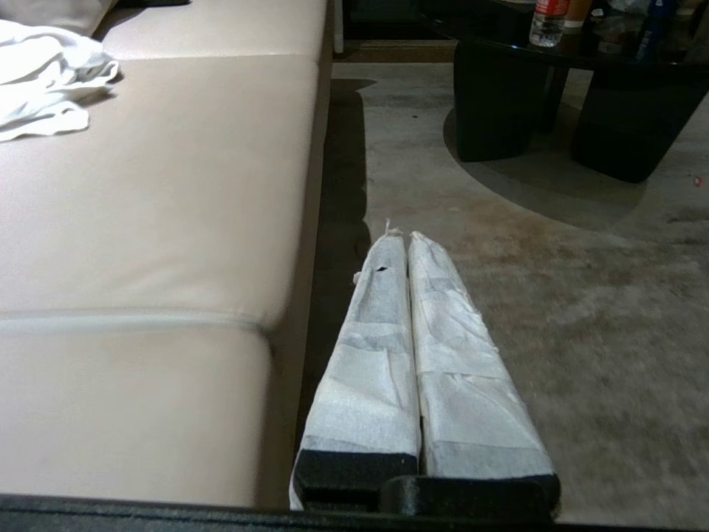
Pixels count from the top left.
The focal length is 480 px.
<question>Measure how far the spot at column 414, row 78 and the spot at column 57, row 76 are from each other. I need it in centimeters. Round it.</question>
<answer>around 151 cm</answer>
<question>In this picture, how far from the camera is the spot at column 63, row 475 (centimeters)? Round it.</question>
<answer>around 31 cm</answer>
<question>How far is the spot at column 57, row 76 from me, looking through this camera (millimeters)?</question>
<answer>around 785 mm</answer>
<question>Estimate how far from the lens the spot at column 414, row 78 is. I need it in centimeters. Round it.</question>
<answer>around 202 cm</answer>
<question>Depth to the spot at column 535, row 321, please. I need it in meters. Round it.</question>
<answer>around 0.99 m</answer>
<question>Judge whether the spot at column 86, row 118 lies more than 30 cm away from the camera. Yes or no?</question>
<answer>yes</answer>
